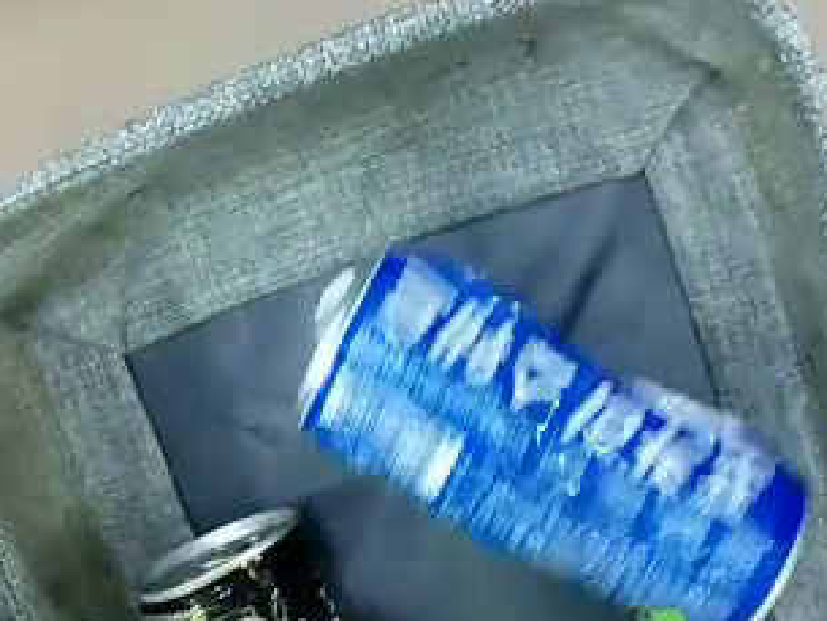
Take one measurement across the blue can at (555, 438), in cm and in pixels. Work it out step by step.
Physical size ≈ 5.1 cm
Endpoints: (494, 549), (597, 364)
Apparent size = sqrt((597 - 494)^2 + (549 - 364)^2) = 212 px
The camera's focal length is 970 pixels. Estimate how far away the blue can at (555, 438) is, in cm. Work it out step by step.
Distance = focal length * physical size / apparent size = 970 * 5.1 / 212 = 23.3 cm
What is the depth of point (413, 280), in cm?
22.6
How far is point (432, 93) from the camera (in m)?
0.248
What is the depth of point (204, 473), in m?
0.288
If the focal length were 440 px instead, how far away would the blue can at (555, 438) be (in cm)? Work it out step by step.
Distance = focal length * physical size / apparent size = 440 * 5.1 / 212 = 10.6 cm
